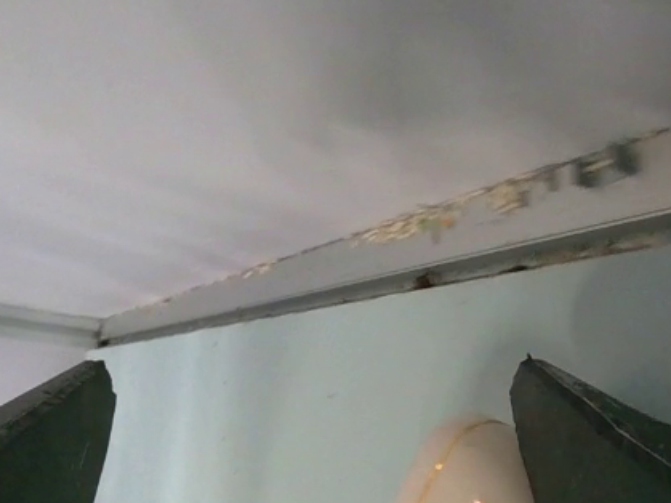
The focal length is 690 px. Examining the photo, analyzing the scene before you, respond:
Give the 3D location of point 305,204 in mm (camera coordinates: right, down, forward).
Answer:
(-11, -16, 243)

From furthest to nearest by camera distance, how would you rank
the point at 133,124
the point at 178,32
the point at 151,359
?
the point at 151,359
the point at 133,124
the point at 178,32

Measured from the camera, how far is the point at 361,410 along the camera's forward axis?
0.226m

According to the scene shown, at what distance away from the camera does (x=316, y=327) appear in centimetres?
26.5

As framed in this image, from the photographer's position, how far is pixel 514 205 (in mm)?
194

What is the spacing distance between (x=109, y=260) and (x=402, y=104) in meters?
0.277

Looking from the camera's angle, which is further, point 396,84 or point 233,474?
point 233,474

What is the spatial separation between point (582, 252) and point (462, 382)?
4.6 centimetres

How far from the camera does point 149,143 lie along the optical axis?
208mm

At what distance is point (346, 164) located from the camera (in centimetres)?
20.3

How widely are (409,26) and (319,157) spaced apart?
0.075 m

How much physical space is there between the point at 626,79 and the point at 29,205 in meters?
0.243

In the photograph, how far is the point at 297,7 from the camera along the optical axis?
12.9cm

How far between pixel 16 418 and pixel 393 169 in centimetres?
12.9

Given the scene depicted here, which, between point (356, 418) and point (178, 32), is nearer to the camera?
point (178, 32)

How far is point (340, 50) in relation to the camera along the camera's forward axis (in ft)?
0.470

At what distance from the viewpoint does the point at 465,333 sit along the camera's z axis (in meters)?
0.191

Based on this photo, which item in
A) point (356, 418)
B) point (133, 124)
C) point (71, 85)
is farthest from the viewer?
point (356, 418)

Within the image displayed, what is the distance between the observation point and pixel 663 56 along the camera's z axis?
132mm

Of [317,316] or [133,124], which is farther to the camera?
[317,316]

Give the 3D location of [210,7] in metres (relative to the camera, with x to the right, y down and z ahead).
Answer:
(-0.024, -0.046, 0.132)

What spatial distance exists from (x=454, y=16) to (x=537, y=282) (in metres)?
0.073

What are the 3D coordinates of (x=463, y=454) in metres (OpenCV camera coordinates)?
(0.027, 0.043, 0.146)
